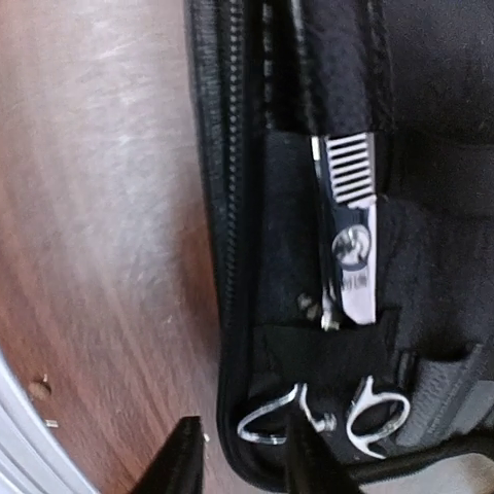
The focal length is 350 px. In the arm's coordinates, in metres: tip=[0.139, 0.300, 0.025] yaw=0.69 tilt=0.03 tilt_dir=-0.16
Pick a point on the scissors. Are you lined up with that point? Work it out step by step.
Scissors: pixel (364, 398)
Going straight down, the gripper lands at: (243, 417)
Offset right in the picture ≈ 0.036 m
Offset up in the picture ≈ 0.005 m
Picture right, in the arm's axes = (cos(yaw), sin(yaw)) = (cos(0.69), sin(0.69)) = (0.771, 0.637)
Picture up, in the arm's axes = (-sin(yaw), cos(yaw)) = (-0.637, 0.771)
Move = offset right · picture right + offset up · picture up = 0.036 · (0.771, 0.637) + 0.005 · (-0.637, 0.771) = (0.025, 0.027) m
Target = tip + move = (0.139, 0.300) + (0.025, 0.027) = (0.164, 0.327) m
Length of the move = √(0.025² + 0.027²) = 0.037 m
Lined up (within 0.02 m)? 0.037 ≥ 0.02, so no
